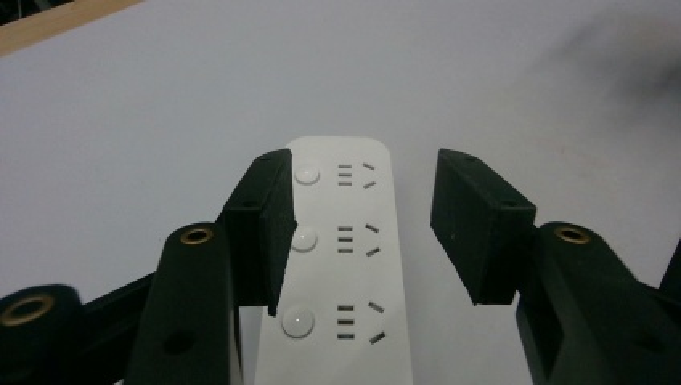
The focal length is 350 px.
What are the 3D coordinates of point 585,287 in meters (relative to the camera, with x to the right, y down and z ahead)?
(0.043, 0.017, 0.061)

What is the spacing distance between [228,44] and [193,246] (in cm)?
31.7

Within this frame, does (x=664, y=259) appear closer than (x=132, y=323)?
No

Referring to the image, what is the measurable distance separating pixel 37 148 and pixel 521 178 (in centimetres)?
35.6

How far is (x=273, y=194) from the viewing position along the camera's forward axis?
0.087m

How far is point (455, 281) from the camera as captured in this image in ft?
0.667

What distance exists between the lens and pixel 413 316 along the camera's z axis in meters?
0.192

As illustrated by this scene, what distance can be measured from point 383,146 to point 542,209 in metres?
0.116

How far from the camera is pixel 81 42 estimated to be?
0.337m

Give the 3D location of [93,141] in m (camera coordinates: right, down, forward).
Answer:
(-0.188, -0.039, 0.264)

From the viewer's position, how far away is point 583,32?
13.91 inches

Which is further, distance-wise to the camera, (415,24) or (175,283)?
(415,24)

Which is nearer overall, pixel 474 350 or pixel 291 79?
pixel 474 350

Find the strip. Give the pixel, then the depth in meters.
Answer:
(346, 265), 0.176 meters

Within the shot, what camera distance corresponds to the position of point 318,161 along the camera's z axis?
0.214m

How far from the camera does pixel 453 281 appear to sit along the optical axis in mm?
203

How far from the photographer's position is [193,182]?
242mm

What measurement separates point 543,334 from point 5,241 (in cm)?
28.8
